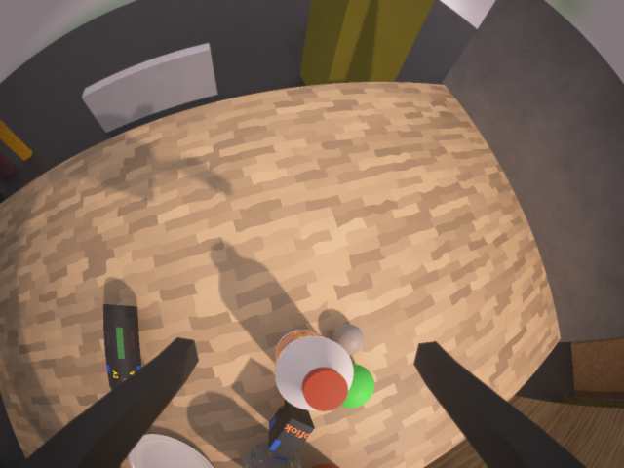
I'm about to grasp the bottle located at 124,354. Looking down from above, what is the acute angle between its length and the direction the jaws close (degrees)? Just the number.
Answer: 84
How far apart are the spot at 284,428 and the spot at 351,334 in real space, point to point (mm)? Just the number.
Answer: 130
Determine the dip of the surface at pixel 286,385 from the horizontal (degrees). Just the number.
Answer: 57
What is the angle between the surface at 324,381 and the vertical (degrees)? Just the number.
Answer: 90
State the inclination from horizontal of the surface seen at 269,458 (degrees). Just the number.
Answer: 90
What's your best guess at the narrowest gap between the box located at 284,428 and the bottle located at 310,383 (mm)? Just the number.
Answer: 25
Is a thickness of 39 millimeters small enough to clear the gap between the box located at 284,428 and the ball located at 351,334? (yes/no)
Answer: yes
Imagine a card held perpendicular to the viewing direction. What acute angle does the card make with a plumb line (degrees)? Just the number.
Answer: 70
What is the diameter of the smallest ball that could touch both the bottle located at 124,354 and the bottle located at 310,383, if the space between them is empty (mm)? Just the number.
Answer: 178
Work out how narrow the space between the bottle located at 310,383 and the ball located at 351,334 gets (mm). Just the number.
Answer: 5
